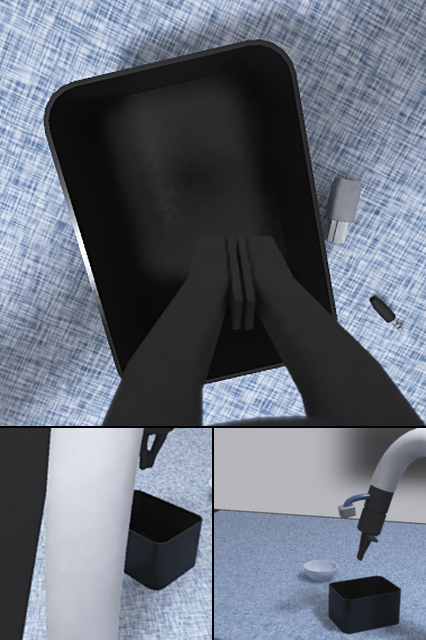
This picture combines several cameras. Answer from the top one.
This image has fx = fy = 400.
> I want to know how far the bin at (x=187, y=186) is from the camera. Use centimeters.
Maybe 26.5 centimetres.
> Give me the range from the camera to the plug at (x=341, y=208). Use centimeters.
Roughly 26.5 centimetres.
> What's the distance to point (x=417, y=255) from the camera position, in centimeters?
The depth is 29.1 centimetres.
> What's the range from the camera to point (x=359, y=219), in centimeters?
It's 28.2 centimetres away.
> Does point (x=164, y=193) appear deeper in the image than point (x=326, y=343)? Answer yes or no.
yes
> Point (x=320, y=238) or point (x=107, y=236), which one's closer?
Point (x=320, y=238) is nearer.
